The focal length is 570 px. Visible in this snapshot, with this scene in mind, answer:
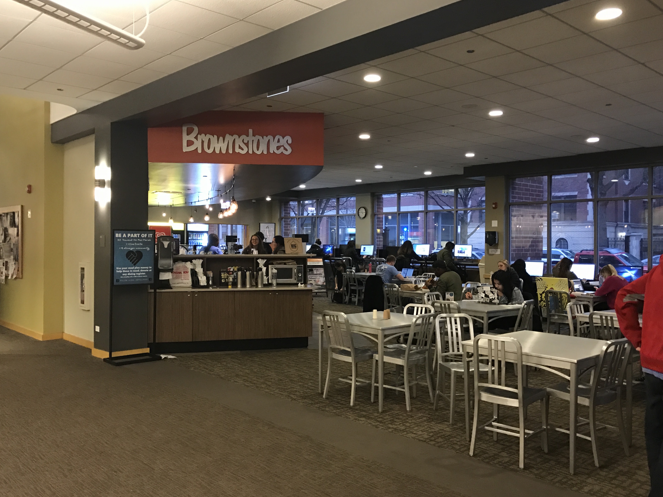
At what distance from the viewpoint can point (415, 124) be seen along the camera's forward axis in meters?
8.52

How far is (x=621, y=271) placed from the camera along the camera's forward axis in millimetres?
11410

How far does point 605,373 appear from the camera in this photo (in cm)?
436

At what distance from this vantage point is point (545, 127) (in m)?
8.79

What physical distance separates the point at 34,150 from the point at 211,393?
521cm

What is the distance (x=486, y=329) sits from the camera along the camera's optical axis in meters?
6.35

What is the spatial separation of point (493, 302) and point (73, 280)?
5.78 metres

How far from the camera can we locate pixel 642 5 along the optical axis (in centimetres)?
430

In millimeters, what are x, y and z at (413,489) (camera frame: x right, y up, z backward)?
(492, -1447, -3419)

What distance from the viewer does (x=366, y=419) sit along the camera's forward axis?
15.7 ft

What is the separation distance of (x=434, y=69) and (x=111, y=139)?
155 inches

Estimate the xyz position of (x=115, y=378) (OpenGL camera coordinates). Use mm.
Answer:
(-2330, -1404, -6078)

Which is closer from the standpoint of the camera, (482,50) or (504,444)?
(504,444)

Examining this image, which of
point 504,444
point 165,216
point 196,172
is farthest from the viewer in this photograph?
point 165,216

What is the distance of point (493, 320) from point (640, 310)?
3.73m

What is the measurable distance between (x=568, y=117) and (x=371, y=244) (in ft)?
31.5

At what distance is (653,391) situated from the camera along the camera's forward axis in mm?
2872

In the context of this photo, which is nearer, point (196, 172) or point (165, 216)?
point (196, 172)

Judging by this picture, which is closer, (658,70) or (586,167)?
(658,70)

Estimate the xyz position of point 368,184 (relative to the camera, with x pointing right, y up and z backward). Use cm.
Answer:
(113, 196, -1723)

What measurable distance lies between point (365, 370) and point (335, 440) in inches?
92.4

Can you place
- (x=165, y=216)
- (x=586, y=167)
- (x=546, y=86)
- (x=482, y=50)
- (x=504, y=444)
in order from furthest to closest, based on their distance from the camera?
(x=165, y=216) > (x=586, y=167) > (x=546, y=86) > (x=482, y=50) > (x=504, y=444)

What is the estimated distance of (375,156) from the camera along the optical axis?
462 inches
